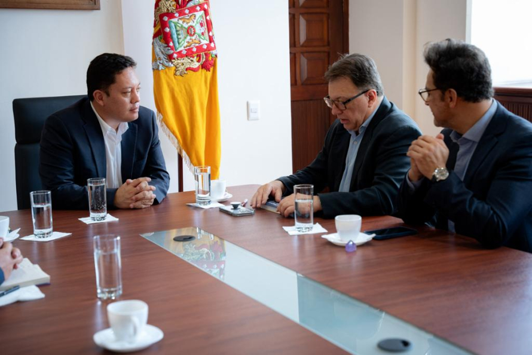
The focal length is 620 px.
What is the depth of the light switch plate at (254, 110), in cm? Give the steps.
Edges: (253, 100), (253, 120)
Real span ≈ 14.0 cm
Span in pixels = 120 - 100 = 20 px
Distance = focal length × real span / span in pixels = 620 × 14.0 / 20 = 434.0 cm
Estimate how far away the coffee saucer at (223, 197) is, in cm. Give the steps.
Edges: (213, 201), (229, 193)
Real span ≈ 7.5 cm
Span in pixels = √((229 - 213)² + (201 - 193)²) = 18 px
Distance = focal length × real span / span in pixels = 620 × 7.5 / 18 = 258.3 cm
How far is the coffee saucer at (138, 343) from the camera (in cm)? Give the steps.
Edges: (94, 342), (163, 336)
Real span ≈ 12.5 cm
Span in pixels = √((163 - 94)² + (342 - 336)²) = 69 px
Distance = focal length × real span / span in pixels = 620 × 12.5 / 69 = 112.3 cm
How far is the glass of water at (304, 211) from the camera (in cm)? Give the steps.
Edges: (303, 184), (303, 232)
Real span ≈ 14.7 cm
Span in pixels = 232 - 184 = 48 px
Distance = focal length × real span / span in pixels = 620 × 14.7 / 48 = 189.9 cm
